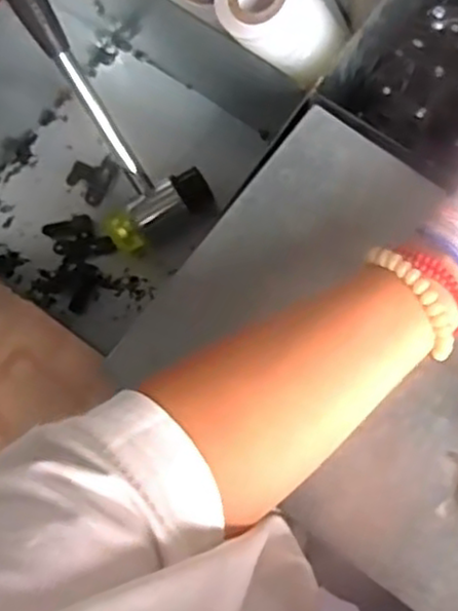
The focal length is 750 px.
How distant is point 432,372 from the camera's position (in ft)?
1.334

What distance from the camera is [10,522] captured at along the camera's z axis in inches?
10.15

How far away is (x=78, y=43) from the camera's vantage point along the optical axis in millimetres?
617

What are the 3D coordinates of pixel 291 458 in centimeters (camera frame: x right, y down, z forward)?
(2.9, 6.8, 33.8)

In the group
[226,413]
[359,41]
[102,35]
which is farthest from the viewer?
[102,35]

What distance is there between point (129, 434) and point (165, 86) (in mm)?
385

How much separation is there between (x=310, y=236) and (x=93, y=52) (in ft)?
0.982

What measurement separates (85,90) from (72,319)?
165 millimetres

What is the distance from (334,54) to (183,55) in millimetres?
168

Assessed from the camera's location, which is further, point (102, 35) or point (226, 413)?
point (102, 35)

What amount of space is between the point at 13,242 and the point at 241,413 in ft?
1.097

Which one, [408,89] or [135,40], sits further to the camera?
[135,40]

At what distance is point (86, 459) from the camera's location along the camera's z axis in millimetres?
291

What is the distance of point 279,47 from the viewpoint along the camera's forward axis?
1.525 ft

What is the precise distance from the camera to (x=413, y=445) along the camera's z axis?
397mm

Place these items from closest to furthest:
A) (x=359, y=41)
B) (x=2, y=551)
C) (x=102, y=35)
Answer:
(x=2, y=551), (x=359, y=41), (x=102, y=35)

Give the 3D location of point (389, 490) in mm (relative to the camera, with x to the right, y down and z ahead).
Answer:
(86, 98, 394)

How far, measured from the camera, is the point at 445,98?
50.3 cm

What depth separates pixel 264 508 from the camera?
1.087 feet

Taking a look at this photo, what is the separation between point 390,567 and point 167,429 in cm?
15.8

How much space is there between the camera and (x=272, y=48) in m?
0.464

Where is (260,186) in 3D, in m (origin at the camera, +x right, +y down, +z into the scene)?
(0.019, -0.070, 0.439)
